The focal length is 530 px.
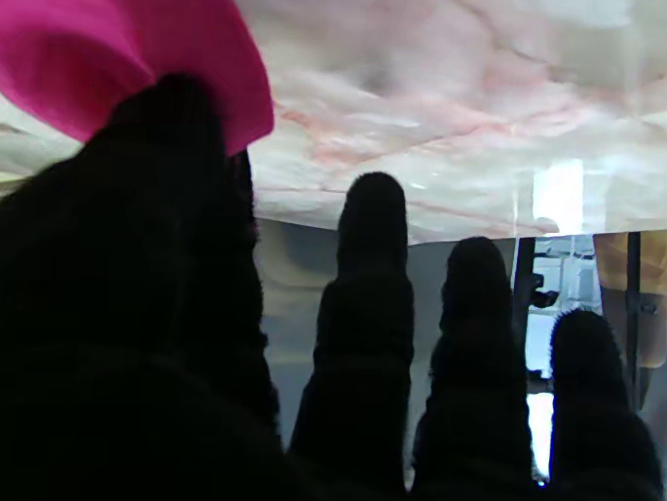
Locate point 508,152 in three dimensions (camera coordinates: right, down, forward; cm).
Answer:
(7.0, -3.9, 20.9)

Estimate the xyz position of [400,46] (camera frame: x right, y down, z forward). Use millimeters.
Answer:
(17, -52, 132)

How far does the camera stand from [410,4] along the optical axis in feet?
0.37

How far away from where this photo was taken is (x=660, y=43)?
0.382ft

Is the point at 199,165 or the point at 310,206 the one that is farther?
the point at 310,206

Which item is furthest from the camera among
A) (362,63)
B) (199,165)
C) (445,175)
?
(445,175)

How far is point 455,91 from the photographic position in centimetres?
15.6

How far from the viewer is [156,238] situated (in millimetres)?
75

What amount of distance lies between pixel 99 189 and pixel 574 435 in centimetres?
10.7

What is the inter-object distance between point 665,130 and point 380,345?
0.12 meters

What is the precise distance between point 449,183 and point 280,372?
0.31 m

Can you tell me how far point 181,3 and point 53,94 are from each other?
0.170ft

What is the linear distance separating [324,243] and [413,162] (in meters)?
0.32

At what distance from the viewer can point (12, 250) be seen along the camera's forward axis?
0.216 ft

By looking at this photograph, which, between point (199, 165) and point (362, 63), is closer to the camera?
point (199, 165)

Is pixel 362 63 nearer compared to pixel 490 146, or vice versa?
pixel 362 63

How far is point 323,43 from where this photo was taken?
0.438ft

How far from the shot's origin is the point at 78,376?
0.191 feet

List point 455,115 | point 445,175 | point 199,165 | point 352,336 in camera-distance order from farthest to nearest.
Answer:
point 445,175, point 455,115, point 352,336, point 199,165

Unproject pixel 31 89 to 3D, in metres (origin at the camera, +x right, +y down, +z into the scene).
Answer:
(-0.072, -0.039, 0.125)

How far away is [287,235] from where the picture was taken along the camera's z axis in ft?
1.78

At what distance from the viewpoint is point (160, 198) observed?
0.257ft

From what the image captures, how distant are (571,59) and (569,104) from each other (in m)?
0.03
